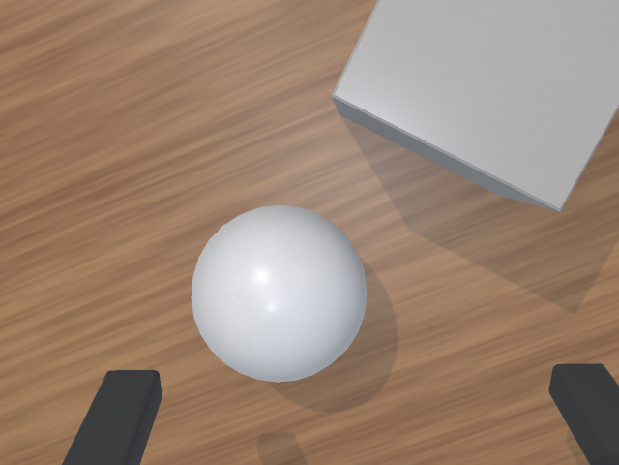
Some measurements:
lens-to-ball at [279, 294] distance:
141 mm
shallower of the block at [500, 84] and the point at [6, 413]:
the block at [500, 84]
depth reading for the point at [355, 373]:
190 mm
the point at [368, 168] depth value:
182 mm
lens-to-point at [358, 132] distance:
180 mm
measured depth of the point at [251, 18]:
179 mm
